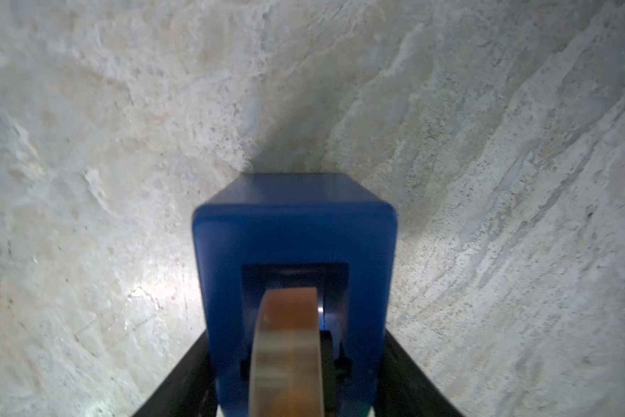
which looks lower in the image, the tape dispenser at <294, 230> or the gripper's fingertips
In the image, the gripper's fingertips appear lower than the tape dispenser at <294, 230>.
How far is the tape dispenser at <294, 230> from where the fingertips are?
The Euclidean distance from the gripper fingertips to the tape dispenser at <294, 230> is 2.1 in.
